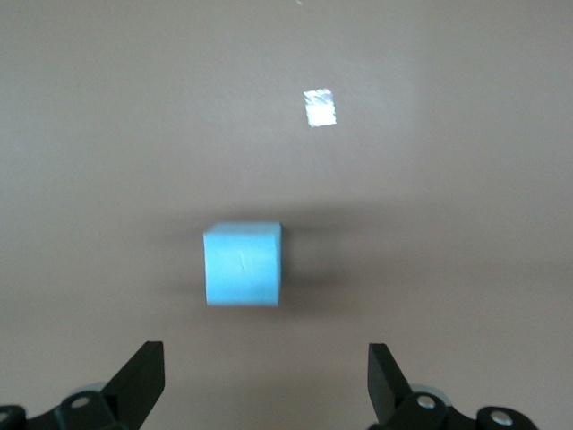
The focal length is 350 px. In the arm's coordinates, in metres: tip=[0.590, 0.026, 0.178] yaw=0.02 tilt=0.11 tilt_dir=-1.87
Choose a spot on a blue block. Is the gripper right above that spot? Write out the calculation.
Blue block: at (242, 250)
Where the gripper would land: (283, 257)
Offset right in the picture: about -0.031 m
Offset up in the picture: about 0.016 m
Picture right, in the arm's axes = (cos(yaw), sin(yaw)) = (cos(0.02), sin(0.02)) = (1.000, 0.020)
Picture up, in the arm's axes = (-sin(yaw), cos(yaw)) = (-0.020, 1.000)
Move = offset right * picture right + offset up * picture up = -0.031 * (1.000, 0.020) + 0.016 * (-0.020, 1.000) = (-0.031, 0.015) m
Goal = tip + move = (0.590, 0.026) + (-0.031, 0.015) = (0.559, 0.041) m
Distance to move = sqrt((-0.031)^2 + 0.015^2) = 0.034 m
Lined up (within 0.02 m)? 0.034 >= 0.02, so no
